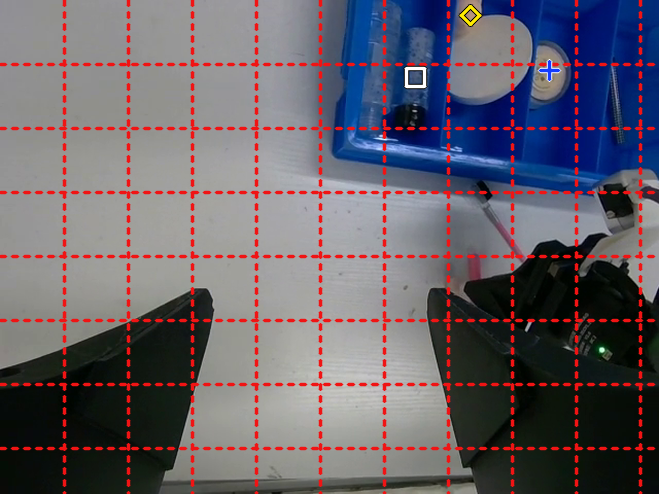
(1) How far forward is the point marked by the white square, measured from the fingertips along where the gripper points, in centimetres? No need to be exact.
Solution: 27 cm
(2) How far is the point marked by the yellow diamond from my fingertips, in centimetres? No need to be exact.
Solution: 34 cm
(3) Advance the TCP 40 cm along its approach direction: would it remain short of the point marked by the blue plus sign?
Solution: no
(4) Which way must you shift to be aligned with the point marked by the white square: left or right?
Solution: right
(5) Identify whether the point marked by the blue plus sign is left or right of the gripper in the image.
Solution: right
